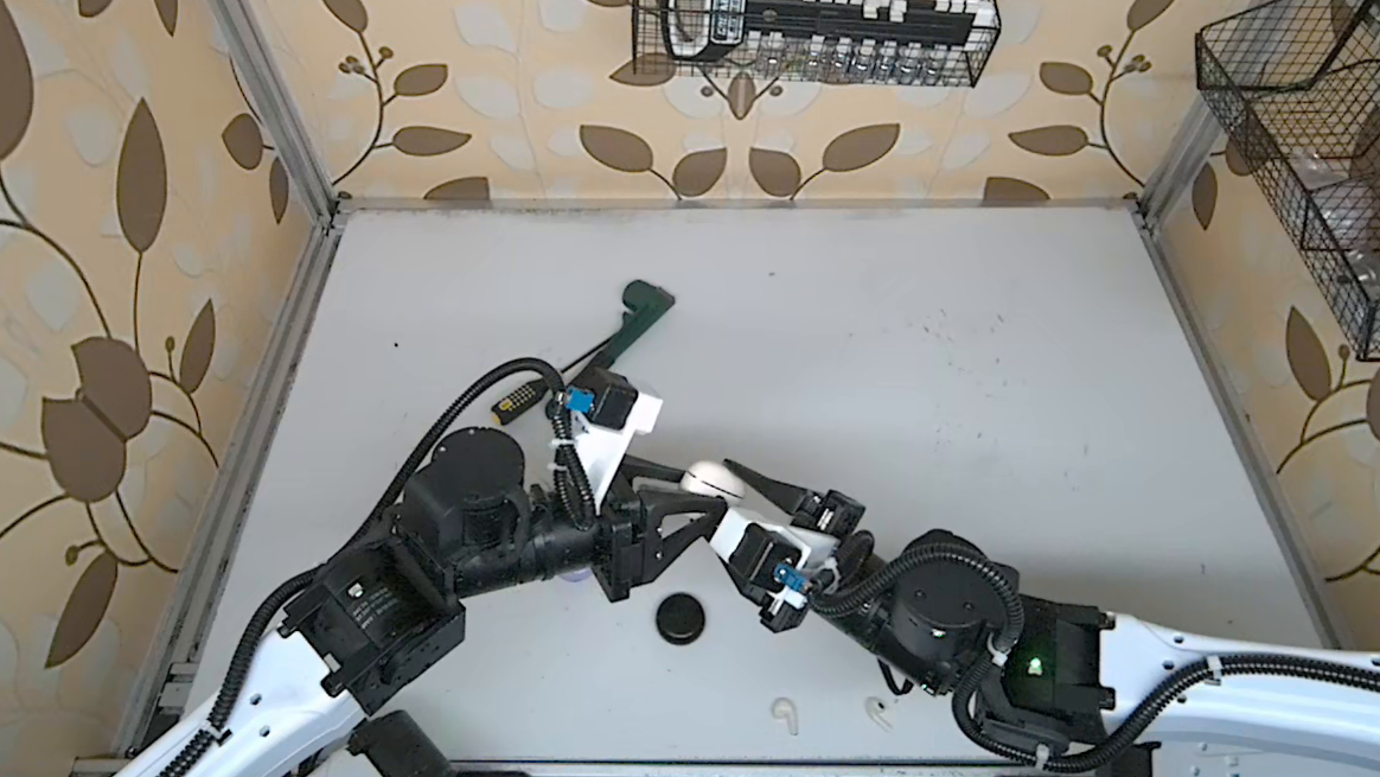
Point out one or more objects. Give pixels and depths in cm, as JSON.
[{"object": "black round charging case", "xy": [689, 626], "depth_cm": 85.2}]
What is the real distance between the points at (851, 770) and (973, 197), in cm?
78.1
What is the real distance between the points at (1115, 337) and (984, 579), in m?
0.75
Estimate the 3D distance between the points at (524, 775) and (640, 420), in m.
0.41
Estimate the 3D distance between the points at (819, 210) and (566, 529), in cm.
74.8
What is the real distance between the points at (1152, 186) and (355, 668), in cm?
117.3
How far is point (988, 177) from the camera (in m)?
1.23
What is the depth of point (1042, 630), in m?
0.55
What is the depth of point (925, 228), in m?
1.24
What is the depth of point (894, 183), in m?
1.23
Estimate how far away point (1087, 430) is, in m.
0.99
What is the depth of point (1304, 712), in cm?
46.9
